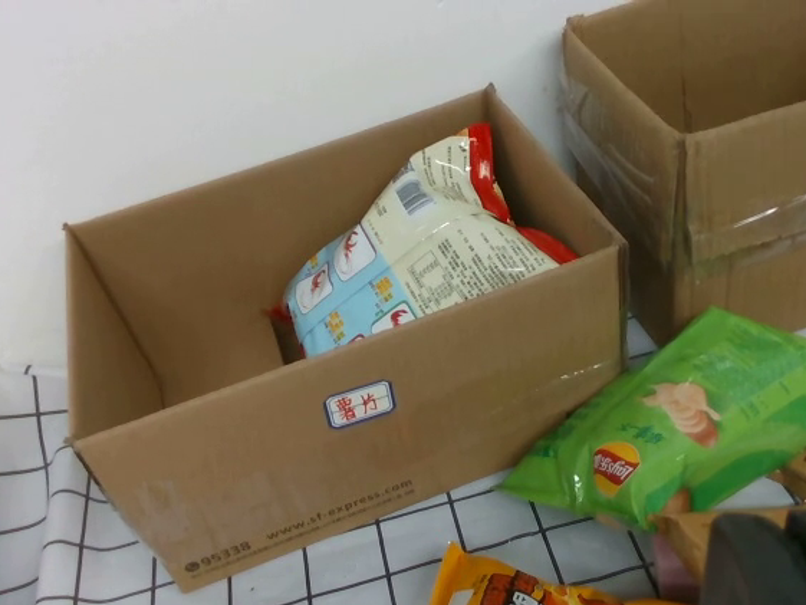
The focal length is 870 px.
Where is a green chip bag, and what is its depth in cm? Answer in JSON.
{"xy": [740, 394], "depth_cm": 49.0}
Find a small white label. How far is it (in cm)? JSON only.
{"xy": [364, 403], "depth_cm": 48.2}
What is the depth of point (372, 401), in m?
0.483
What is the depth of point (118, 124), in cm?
57.8
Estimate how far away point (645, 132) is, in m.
0.509
